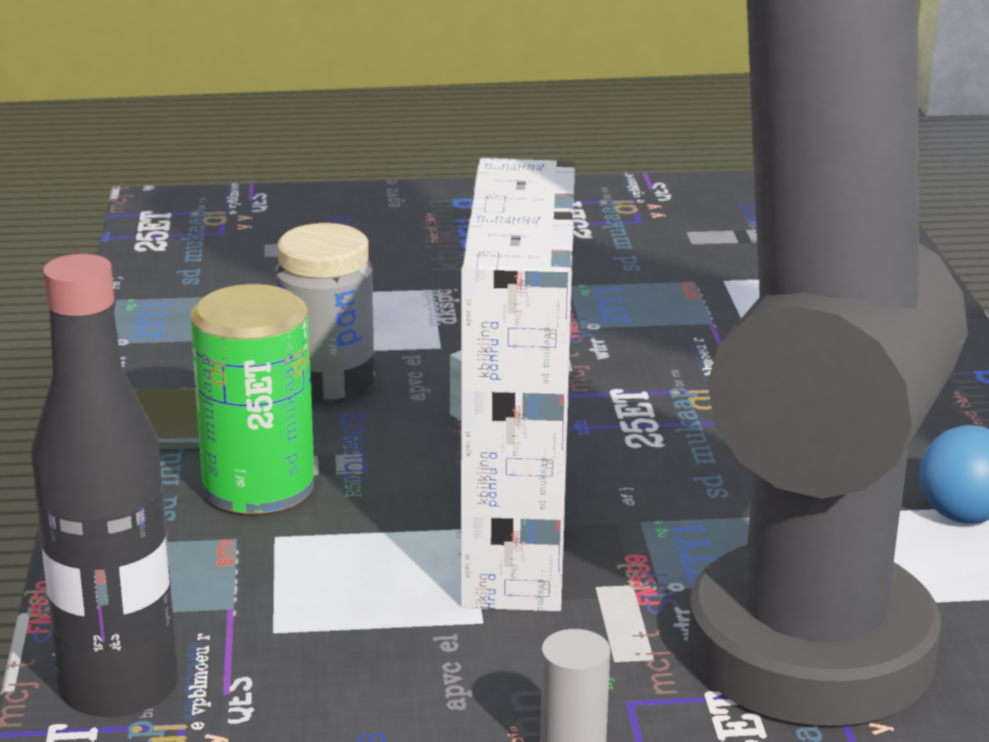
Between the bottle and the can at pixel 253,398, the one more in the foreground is the bottle.
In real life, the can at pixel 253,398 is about 133 mm long.
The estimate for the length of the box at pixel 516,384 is 249 mm.
